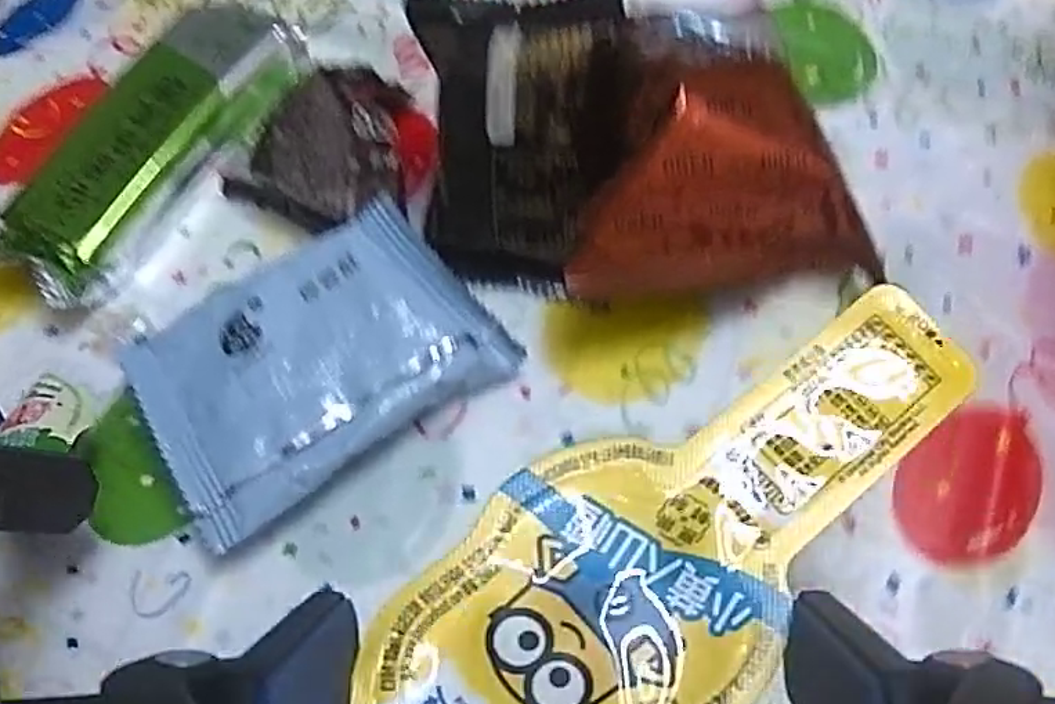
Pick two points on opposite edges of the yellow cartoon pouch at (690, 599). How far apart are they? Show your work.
Physical size ≈ 4.2 cm
Edge pixels: (597, 442), (752, 702)
Size in the image = √((752 - 597)² + (702 - 442)²) = 303 px
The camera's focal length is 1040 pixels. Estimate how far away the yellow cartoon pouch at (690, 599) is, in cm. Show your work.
Distance from the camera = focal length × physical size / size in the image = 1040 × 4.2 / 303 = 14.4 cm
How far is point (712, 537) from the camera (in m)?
0.14
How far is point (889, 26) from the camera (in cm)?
30.5
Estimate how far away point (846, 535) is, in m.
0.22
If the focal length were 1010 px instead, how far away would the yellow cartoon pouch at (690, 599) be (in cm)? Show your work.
Distance from the camera = focal length × physical size / size in the image = 1010 × 4.2 / 303 = 14.0 cm
